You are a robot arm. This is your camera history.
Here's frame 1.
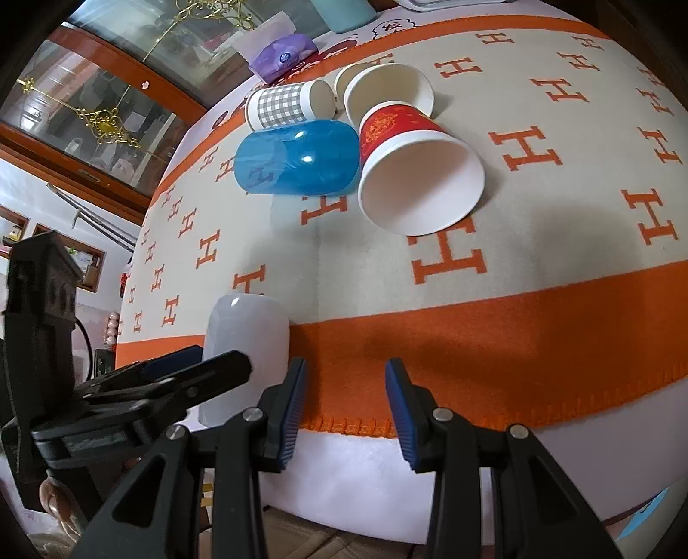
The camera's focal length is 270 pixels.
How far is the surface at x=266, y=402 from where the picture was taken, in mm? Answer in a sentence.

It's about 85 mm away.

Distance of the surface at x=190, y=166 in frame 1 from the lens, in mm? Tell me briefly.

460 mm, roughly.

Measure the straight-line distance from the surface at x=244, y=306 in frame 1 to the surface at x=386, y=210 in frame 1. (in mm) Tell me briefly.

Around 103 mm.

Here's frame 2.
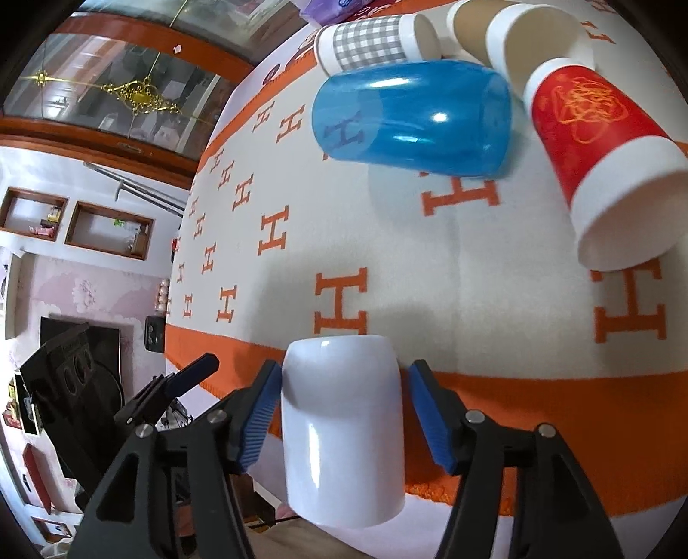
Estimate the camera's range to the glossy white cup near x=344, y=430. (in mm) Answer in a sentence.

It's 95 mm away.

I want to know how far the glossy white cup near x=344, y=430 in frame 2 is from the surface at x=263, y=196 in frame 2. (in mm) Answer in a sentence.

It comes to 255 mm.

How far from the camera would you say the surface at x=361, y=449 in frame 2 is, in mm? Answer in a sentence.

Its depth is about 92 mm.

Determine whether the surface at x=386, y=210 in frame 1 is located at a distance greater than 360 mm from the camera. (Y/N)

N

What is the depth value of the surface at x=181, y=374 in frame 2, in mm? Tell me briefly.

About 190 mm from the camera.

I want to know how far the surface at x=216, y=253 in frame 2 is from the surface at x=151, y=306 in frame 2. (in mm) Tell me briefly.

Best guess: 1439 mm.

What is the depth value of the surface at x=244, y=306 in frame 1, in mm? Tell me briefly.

154 mm or so.

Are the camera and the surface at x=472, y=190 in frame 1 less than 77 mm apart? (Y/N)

N

